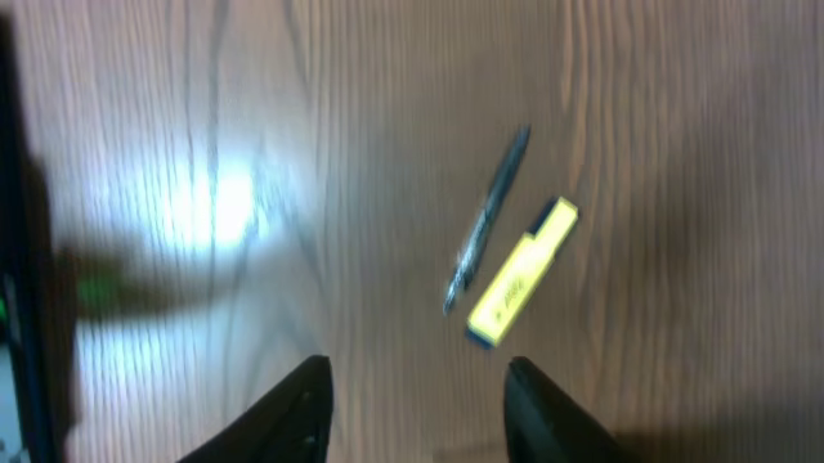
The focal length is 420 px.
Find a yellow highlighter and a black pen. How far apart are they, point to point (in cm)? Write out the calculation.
Yellow highlighter: pixel (502, 302), depth ≈ 29.1 cm
Black pen: pixel (470, 255), depth ≈ 29.7 cm
Gap across the image ≈ 3.9 cm
Depth gap = 29.7 − 29.1 = 0.6 cm
Total distance = √(gap across the image² + depth gap²) = √(3.9² + 0.6²) = 3.9 cm
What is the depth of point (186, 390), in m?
0.303
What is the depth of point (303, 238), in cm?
30.1
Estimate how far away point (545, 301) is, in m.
0.305
